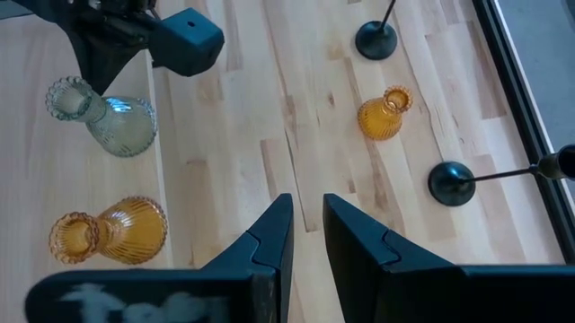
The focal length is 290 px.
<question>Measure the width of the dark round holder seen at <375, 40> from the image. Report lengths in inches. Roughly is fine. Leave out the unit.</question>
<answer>3</answer>
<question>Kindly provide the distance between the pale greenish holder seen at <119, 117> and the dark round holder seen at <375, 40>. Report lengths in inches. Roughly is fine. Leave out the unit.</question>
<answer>15</answer>
